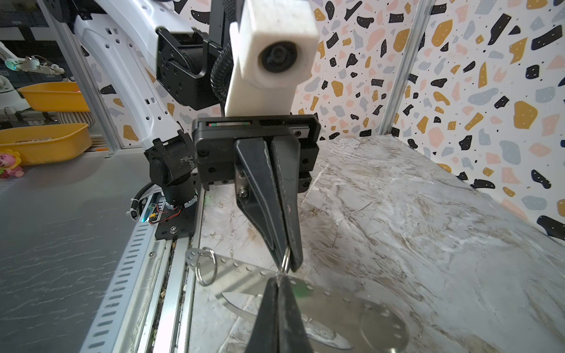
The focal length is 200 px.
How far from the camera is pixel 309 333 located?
0.267 meters

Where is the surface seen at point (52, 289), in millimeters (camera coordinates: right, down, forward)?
(-343, 163, 301)

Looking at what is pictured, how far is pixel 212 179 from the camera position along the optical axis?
0.171 metres

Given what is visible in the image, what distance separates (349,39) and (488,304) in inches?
27.96

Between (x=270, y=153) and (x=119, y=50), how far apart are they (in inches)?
13.34

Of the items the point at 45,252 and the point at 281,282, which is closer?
the point at 281,282

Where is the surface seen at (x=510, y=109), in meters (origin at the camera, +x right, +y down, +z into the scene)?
(0.565, -0.149, 0.481)

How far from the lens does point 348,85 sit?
737mm

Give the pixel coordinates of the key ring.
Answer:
(285,259)

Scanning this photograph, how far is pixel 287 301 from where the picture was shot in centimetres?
7.6

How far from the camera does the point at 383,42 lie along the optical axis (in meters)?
0.683

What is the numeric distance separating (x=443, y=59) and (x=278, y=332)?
2.772 ft

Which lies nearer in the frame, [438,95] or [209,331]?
[209,331]

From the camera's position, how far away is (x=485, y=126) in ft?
1.742

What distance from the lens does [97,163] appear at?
1.888 ft

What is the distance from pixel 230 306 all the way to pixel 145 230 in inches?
9.16

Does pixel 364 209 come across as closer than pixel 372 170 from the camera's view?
Yes

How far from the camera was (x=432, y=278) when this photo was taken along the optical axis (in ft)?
1.093
